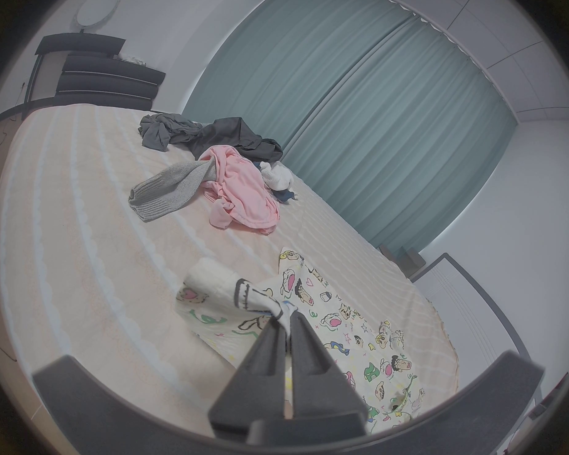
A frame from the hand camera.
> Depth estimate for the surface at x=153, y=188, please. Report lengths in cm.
22.4 cm
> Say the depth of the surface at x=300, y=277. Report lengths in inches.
13.2 in
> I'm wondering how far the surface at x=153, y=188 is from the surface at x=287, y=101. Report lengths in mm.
1587 mm
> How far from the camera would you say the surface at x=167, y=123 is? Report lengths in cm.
36.1 cm
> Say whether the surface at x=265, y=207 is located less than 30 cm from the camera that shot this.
no
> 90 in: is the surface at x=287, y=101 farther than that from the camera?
no
